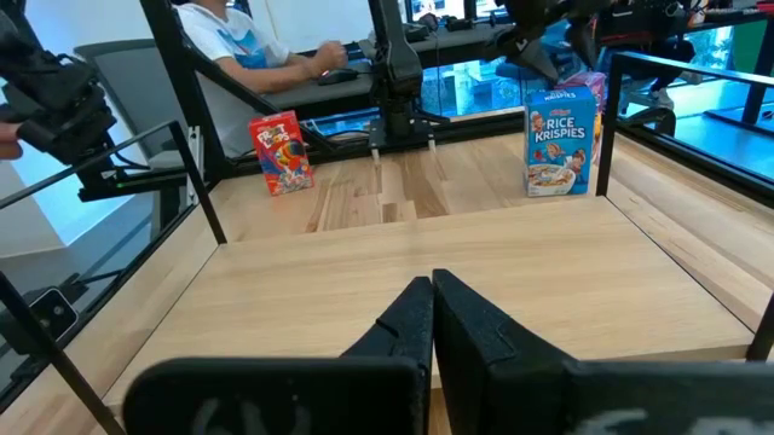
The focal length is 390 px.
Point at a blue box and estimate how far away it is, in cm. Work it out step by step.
Location: (560, 110)
Endpoints: (525, 141), (592, 142)
Size in the image = sqrt((592 - 525)**2 + (142 - 141)**2) = 67 px
Real size ~ 7.6 cm
Distance from the camera = focal length * real size / size in the image = 390 * 7.6 / 67 = 44.2 cm
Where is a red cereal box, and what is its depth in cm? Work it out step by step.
Location: (275, 132)
Endpoints: (271, 116), (291, 192)
Size in the image = sqrt((291 - 271)**2 + (192 - 116)**2) = 79 px
Real size ~ 12.5 cm
Distance from the camera = focal length * real size / size in the image = 390 * 12.5 / 79 = 61.7 cm
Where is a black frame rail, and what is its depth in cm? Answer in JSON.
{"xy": [630, 61], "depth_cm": 31.9}
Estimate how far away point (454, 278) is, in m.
0.10
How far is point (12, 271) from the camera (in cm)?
226.2
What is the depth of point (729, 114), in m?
3.03
